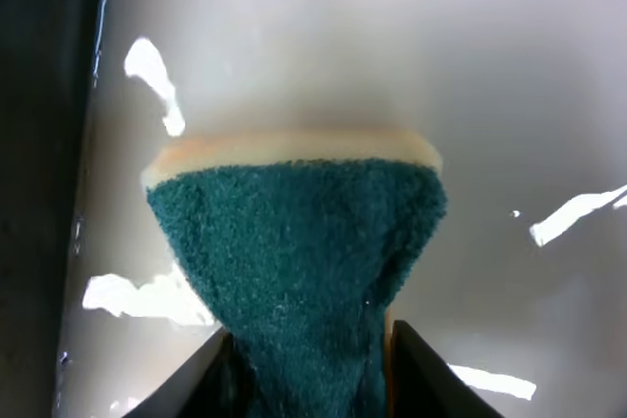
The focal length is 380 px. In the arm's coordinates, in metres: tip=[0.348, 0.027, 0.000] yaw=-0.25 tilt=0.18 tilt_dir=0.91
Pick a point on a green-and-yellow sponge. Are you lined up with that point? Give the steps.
Green-and-yellow sponge: pixel (298, 249)
Spot straight below the gripper: (313, 342)
Gap right in the picture: about -0.004 m
Gap up in the picture: about 0.033 m
Picture right, in the arm's axes = (cos(yaw), sin(yaw)) = (cos(-0.25), sin(-0.25)) = (0.969, -0.247)
Picture up, in the arm's axes = (-sin(yaw), cos(yaw)) = (0.247, 0.969)
Move = gap right * picture right + gap up * picture up = -0.004 * (0.969, -0.247) + 0.033 * (0.247, 0.969) = (0.004, 0.033) m
Target = tip + move = (0.348, 0.027) + (0.004, 0.033) = (0.352, 0.060) m
Length of the move = sqrt(0.004^2 + 0.033^2) = 0.033 m
Lined up (within 0.02 m)? 0.033 >= 0.02, so no
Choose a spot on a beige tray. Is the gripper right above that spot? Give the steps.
Beige tray: pixel (529, 100)
Spot straight below the gripper: (313, 342)
Gap right in the picture: about 0.049 m
Gap up in the picture: about 0.059 m
Picture right, in the arm's axes = (cos(yaw), sin(yaw)) = (cos(-0.25), sin(-0.25)) = (0.969, -0.247)
Picture up, in the arm's axes = (-sin(yaw), cos(yaw)) = (0.247, 0.969)
Move = gap right * picture right + gap up * picture up = 0.049 * (0.969, -0.247) + 0.059 * (0.247, 0.969) = (0.062, 0.045) m
Target = tip + move = (0.348, 0.027) + (0.062, 0.045) = (0.410, 0.072) m
Length of the move = sqrt(0.062^2 + 0.045^2) = 0.077 m
Lined up (within 0.02 m)? 0.077 >= 0.02, so no
